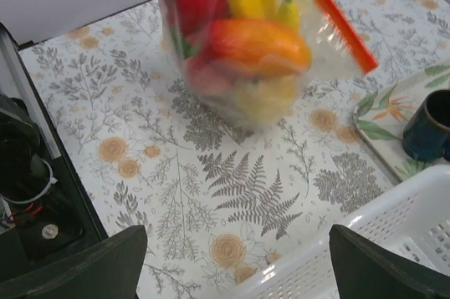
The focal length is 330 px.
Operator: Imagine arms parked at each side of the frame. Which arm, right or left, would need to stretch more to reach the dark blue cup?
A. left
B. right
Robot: A. left
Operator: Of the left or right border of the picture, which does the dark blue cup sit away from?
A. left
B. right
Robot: A. left
